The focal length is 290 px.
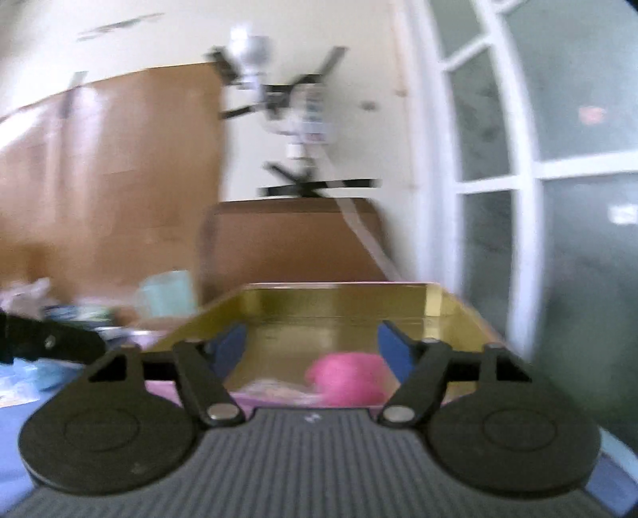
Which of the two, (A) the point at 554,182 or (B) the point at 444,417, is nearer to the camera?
(B) the point at 444,417

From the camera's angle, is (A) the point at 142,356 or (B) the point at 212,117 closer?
(A) the point at 142,356

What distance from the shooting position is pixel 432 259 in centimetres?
60.6

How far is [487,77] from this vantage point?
391 millimetres

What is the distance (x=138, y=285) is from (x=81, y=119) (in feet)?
1.35

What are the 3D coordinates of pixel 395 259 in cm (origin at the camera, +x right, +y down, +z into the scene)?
(18.3, 0.5, 62.9)

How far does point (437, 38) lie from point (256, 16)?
423mm

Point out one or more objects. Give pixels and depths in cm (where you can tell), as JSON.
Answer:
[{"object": "pink fuzzy toy", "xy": [347, 377]}, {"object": "pink tin", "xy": [339, 293], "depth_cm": 46.5}]

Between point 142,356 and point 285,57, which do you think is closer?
point 142,356

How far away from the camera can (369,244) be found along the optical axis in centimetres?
57.0

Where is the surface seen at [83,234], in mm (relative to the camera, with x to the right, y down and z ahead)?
(-492, -48, 504)

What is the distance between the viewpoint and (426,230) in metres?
0.60

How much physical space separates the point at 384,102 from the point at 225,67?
1.184 ft

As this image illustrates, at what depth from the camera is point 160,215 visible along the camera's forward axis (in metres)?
0.53

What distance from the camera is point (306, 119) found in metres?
0.52

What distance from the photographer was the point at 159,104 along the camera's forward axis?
1.642 ft

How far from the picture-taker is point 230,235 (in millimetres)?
537

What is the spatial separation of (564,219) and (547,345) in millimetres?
175
